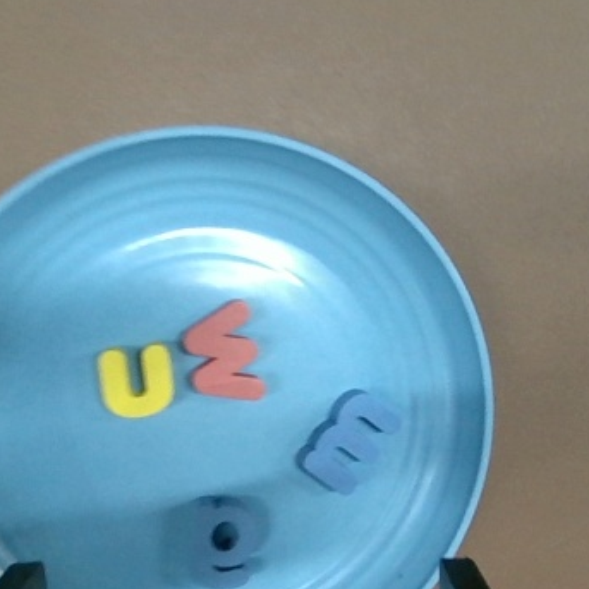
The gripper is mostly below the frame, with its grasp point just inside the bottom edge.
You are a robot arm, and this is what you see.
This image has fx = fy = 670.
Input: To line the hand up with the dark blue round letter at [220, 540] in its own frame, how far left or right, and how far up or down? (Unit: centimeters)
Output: 1.3 left; 2.7 down
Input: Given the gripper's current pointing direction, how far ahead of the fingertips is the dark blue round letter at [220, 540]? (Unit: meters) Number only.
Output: 0.075
